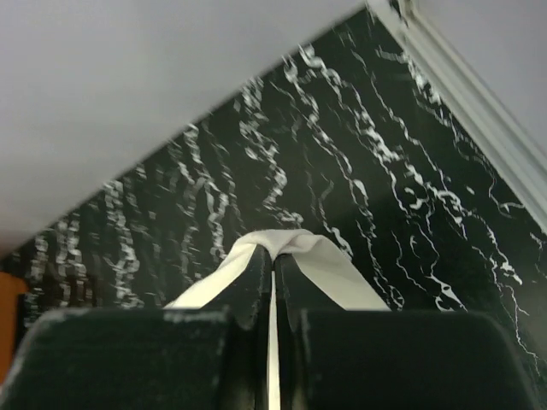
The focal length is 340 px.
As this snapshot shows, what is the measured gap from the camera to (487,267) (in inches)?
14.71

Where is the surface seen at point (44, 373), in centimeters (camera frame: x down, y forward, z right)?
(1.5, 3.0, -2.1)

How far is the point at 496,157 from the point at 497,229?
0.292 feet

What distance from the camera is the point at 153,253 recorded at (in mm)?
599

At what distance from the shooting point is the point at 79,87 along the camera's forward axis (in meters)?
0.50

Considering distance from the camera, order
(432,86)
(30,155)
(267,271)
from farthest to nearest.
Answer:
(30,155)
(432,86)
(267,271)

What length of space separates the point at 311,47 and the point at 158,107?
284 millimetres

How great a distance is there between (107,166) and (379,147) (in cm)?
52.4

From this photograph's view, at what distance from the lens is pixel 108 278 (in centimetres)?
63.2

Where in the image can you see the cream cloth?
(320, 265)

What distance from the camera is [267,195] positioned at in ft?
1.73

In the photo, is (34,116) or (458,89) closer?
(458,89)

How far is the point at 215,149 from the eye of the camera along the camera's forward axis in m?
0.60

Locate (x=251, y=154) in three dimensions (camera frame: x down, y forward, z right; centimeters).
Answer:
(-9.1, 56.1, -4.2)

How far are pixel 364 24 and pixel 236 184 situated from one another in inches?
13.01

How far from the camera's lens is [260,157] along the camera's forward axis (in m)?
0.55

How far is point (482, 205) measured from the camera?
39.2cm

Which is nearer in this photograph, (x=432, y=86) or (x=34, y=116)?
(x=432, y=86)
